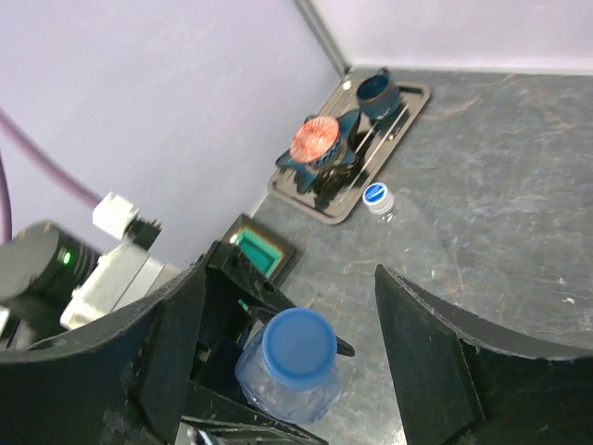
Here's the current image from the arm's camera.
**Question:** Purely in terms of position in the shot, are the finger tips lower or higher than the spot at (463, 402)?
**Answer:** higher

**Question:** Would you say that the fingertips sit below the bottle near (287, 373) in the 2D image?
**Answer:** no

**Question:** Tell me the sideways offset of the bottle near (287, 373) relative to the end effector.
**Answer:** left by 0.001m

